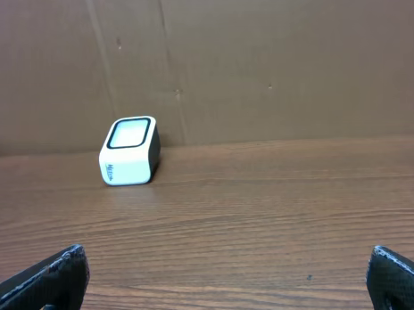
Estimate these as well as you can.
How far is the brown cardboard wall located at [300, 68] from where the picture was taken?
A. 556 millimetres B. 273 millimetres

A

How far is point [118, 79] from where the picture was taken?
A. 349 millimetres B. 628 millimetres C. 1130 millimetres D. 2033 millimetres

B

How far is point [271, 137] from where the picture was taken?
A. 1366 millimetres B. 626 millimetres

B

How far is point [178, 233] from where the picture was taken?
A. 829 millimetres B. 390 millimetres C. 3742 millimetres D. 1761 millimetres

B

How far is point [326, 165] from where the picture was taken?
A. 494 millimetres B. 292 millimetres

A

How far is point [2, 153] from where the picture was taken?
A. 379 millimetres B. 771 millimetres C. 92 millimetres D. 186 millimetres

B

